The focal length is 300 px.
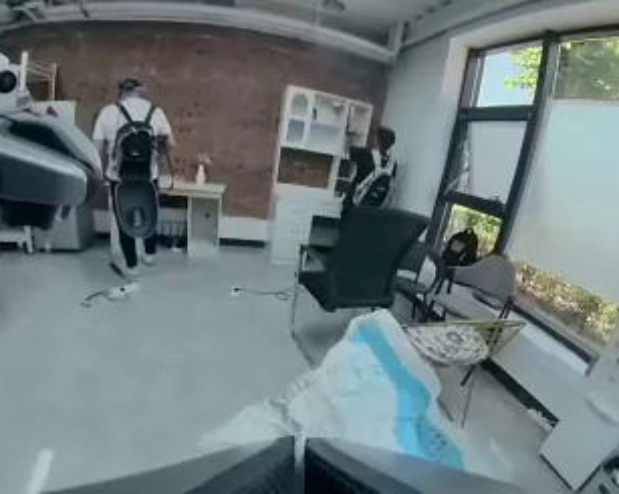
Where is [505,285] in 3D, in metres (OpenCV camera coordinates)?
(1.523, 0.264, 2.134)

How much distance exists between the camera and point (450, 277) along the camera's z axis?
238.1cm

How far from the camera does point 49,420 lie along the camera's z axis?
1.058 meters

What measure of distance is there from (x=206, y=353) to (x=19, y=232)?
3.045 meters

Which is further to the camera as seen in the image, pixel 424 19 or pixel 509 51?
pixel 424 19

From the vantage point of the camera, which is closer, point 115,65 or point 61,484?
point 61,484

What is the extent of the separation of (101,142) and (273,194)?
219.2cm

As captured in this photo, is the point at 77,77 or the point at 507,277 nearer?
the point at 507,277

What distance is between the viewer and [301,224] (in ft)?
12.321

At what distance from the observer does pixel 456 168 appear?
339.7 cm

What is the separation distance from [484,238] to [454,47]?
220.9cm

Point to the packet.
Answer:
[386,386]

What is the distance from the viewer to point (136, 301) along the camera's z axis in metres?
2.326

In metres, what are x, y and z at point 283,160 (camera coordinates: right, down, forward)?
(-0.351, -1.186, 4.122)

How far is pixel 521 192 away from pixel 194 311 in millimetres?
3075

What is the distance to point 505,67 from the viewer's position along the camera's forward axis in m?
2.725

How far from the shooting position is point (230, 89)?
377.1 cm

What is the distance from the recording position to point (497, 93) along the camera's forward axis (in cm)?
286.6
